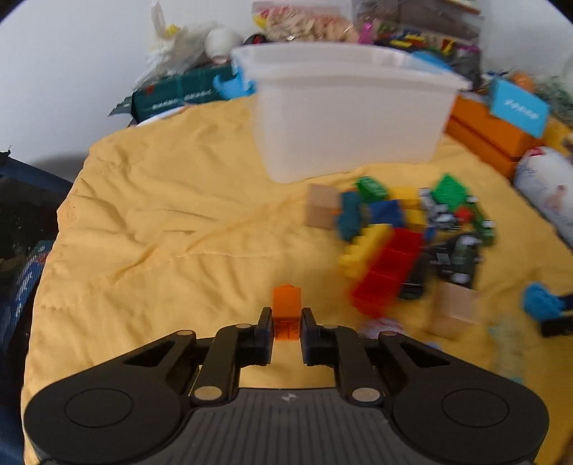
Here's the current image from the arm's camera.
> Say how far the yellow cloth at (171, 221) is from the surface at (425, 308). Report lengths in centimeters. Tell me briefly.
About 23.9 cm apart.
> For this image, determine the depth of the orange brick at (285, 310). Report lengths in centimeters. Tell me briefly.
Roughly 13.9 cm.
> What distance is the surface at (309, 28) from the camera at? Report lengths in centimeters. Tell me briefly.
Approximately 42.5 cm.
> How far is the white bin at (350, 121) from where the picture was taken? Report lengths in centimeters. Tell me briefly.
The white bin at (350, 121) sits about 24.2 cm away.
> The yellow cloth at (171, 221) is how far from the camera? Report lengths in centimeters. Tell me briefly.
The camera is 24.4 cm from the yellow cloth at (171, 221).
